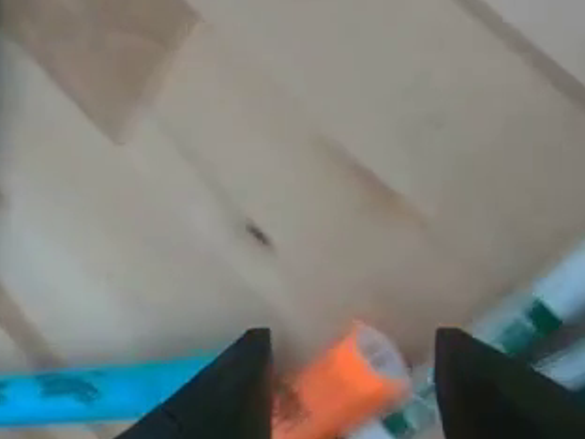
**Which object lies further away from the lens, point (158, 126) or point (321, 376)? Tell me briefly.**
Probably point (158, 126).

**Of point (360, 351) and point (87, 248), is the latter farther from the camera? Write 1 for yes and 0 for no.**
1

**how far away is point (72, 105) from point (225, 139)
[centimeters] Tell me briefly.**
Roughly 5.4 centimeters in a straight line.

**Distance of point (115, 256) relative to point (158, 126), in centimeters? Tell me briefly.**
They're about 4.3 centimeters apart.

**Is point (72, 105) less than 32 centimeters out from the lens? Write 1 for yes and 0 for no.**
1

**Camera distance of point (115, 256), in centimeters? Tell me briefly.**
The camera is 18.5 centimeters from point (115, 256).

**Kindly provide the distance between point (360, 351) and point (87, 248). [centimeters] Tell me briefly.**
Estimated: 9.6 centimeters.

